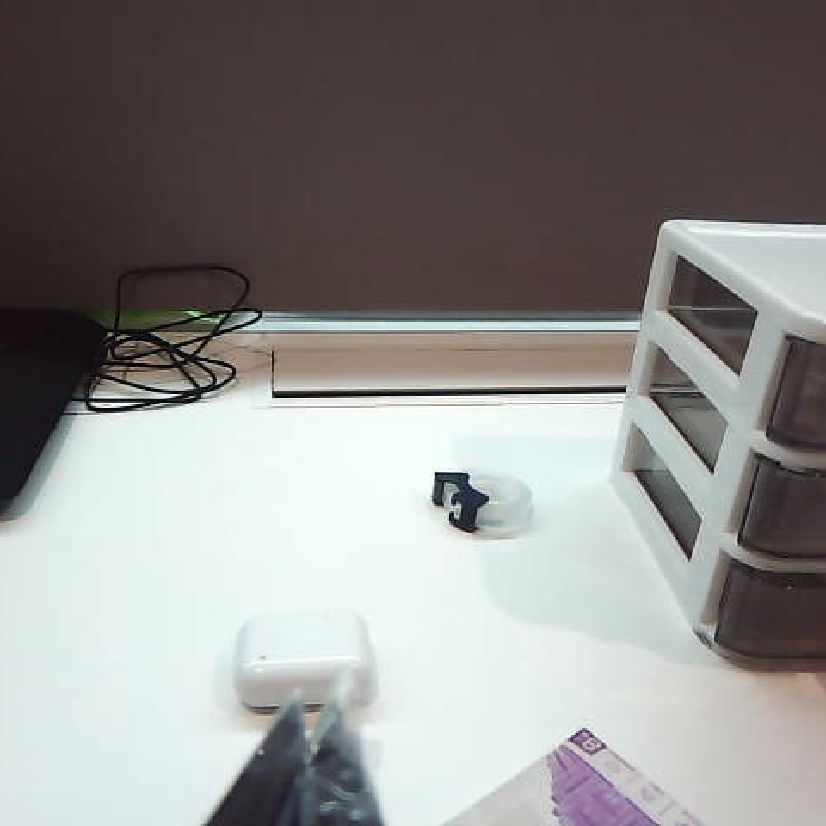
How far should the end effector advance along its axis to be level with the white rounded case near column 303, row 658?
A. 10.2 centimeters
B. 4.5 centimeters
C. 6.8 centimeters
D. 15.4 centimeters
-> D
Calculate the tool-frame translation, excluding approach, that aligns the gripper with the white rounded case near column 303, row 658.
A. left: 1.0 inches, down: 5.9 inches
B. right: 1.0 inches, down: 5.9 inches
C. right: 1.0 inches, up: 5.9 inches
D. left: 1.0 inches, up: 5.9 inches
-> A
